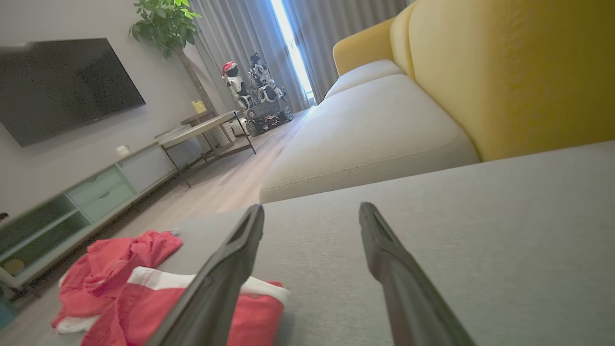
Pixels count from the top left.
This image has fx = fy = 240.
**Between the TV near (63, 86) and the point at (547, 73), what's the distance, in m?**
Around 3.05m.

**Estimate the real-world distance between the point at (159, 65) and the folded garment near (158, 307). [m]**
Around 3.71m.

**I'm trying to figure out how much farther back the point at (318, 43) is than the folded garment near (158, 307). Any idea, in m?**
Around 3.10m.

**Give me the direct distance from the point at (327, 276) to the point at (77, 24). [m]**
Around 3.43m.

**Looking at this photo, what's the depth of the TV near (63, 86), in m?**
Around 1.94m.

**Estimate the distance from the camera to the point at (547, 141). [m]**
Around 0.40m.

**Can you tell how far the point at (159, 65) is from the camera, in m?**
Around 2.98m.

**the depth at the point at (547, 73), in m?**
Around 0.35m.

